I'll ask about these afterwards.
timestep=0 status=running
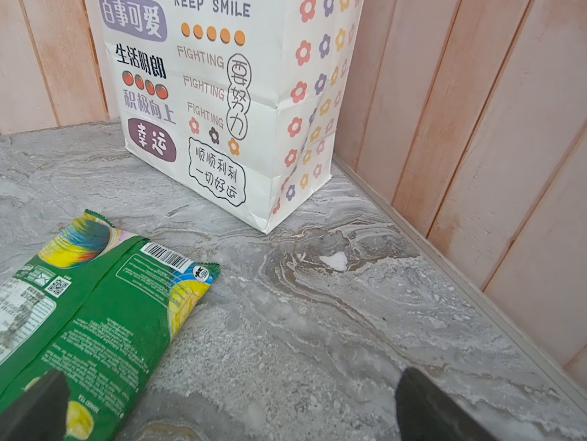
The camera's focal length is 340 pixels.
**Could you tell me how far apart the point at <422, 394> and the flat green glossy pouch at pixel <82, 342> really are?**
~176 mm

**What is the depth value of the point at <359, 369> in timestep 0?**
~223 mm

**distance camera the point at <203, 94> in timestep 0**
~252 mm

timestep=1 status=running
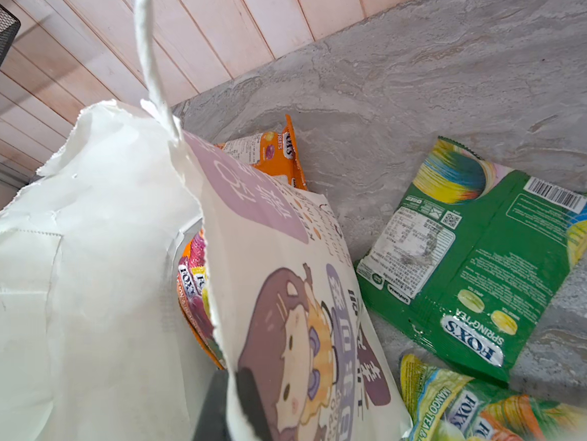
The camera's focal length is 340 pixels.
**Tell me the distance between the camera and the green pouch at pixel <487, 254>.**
~311 mm

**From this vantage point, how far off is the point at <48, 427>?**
~193 mm

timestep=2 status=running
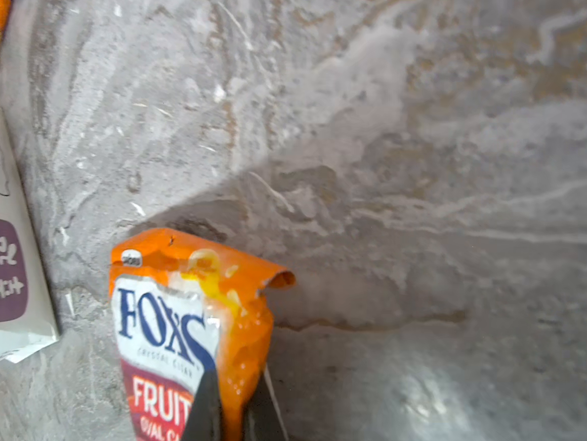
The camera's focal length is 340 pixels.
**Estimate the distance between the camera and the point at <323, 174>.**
~118 mm

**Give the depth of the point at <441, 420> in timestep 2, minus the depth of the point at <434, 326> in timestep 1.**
-205 mm

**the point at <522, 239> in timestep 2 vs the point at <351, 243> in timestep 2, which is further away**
the point at <351, 243> in timestep 2

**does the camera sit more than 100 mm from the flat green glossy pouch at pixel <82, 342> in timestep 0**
yes

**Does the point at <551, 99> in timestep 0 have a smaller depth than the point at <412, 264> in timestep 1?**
yes

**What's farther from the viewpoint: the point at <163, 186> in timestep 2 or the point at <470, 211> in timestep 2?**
the point at <163, 186> in timestep 2

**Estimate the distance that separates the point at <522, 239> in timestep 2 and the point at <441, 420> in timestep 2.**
~56 mm

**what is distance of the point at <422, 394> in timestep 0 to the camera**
~94 mm

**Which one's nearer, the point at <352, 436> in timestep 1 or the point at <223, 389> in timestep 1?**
the point at <223, 389> in timestep 1

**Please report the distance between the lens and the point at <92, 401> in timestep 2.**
~248 mm

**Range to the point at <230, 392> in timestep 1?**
~83 mm

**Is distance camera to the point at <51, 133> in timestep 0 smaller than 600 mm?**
yes

